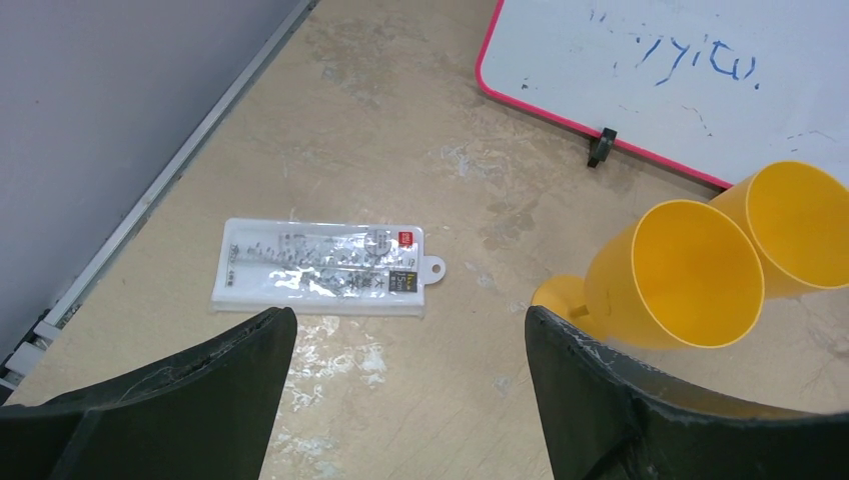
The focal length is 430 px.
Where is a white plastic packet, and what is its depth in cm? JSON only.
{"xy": [325, 269], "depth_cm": 37.3}
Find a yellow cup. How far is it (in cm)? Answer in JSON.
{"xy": [785, 204], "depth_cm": 29.4}
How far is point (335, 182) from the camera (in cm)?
40.3
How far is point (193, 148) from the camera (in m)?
0.408
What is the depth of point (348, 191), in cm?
40.2
